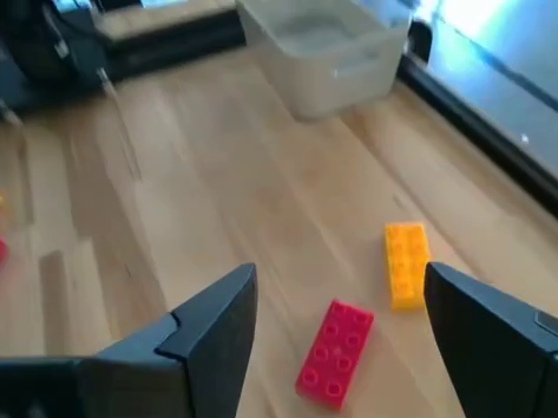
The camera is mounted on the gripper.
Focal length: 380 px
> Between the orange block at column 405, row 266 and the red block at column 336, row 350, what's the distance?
0.079 m
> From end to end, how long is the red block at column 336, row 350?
0.065 m
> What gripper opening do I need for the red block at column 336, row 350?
0.031 m
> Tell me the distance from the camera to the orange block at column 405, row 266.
0.280 m
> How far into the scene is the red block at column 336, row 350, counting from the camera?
0.247 m
